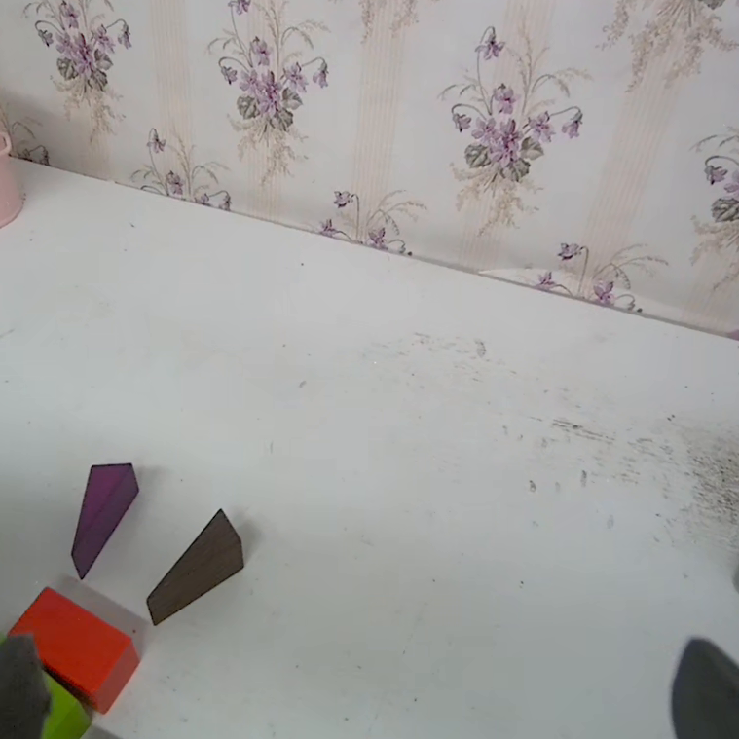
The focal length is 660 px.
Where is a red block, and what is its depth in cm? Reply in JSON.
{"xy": [87, 653], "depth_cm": 34.1}
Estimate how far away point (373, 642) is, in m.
0.382
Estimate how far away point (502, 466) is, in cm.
48.1
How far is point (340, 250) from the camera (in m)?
0.666
